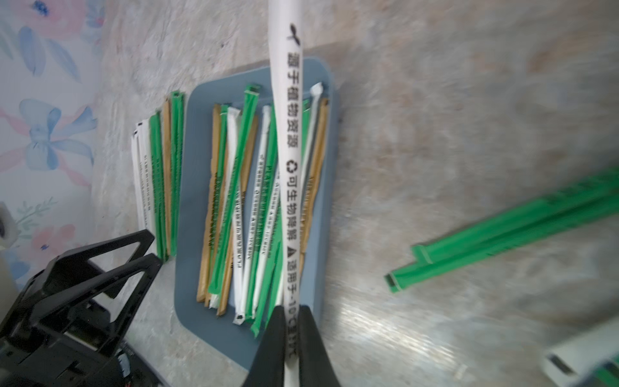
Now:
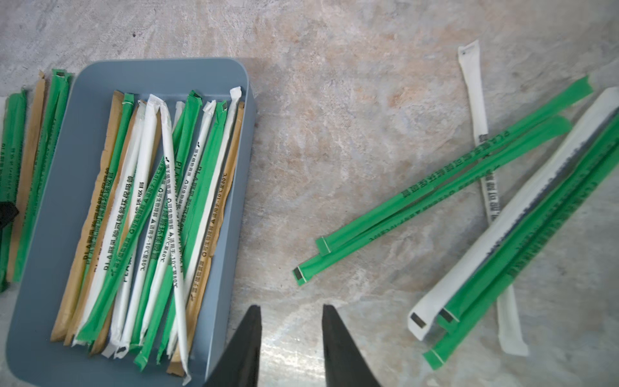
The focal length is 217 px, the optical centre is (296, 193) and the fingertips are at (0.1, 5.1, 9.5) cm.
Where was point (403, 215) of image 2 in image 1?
[544, 228]
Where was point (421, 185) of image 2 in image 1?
[585, 189]
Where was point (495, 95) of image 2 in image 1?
out of view
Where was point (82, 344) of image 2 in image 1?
[214, 307]
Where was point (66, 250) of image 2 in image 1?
[198, 237]
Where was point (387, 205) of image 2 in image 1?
[517, 213]
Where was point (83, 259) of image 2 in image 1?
[208, 245]
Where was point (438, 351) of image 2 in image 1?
out of view
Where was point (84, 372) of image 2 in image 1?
[218, 329]
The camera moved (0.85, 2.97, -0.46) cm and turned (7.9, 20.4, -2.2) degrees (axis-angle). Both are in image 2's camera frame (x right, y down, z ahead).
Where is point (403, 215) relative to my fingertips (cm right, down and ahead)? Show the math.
Match in image 1: (544, 228)
Lens distortion: small
Without the rotation = (544, 228) rotated by (-7.9, -20.4, 2.2) degrees = (416, 253)
Parallax in y = 253 - 215 = 38 px
Pixels from centre = 253 - 193 = 60 px
Depth = (focal length · move down - pixels from centre · move ahead) / parallax = (217 · 2.97 - 60 · (-0.46)) / 38 = (644.49 - (-27.6)) / 38 = 672.09 / 38 = 17.7 cm
Right of the camera ≈ 8.7 cm
Down from the camera ≈ 1.6 cm
Offset = (right, down, depth) - fingertips = (8.7, 1.6, 17.7) - (0.1, 5.1, 9.5) = (8.6, -3.5, 8.2) cm
If I closed now, would that point be between the fingertips? no
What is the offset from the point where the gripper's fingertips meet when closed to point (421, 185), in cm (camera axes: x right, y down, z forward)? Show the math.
Match in image 1: (585, 189)
Lens distortion: small
Without the rotation = (585, 189) rotated by (-7.9, -20.4, 2.2) degrees = (436, 223)
Parallax in y = 223 - 185 = 38 px
Pixels from centre = 223 - 193 = 30 px
Depth = (focal length · move down - pixels from centre · move ahead) / parallax = (217 · 2.97 - 30 · (-0.46)) / 38 = (644.49 - (-13.8)) / 38 = 658.29 / 38 = 17.3 cm
Right of the camera = (x - centre x) · depth / focal length = (421 - 296) · 17.3 / 217 = 10.0 cm
Down from the camera = (y - centre y) · depth / focal length = (185 - 193) · 17.3 / 217 = -0.6 cm
Offset = (right, down, depth) - fingertips = (10.0, -0.6, 17.3) - (0.1, 5.1, 9.5) = (9.9, -5.7, 7.8) cm
If I closed now, would that point be between the fingertips? no
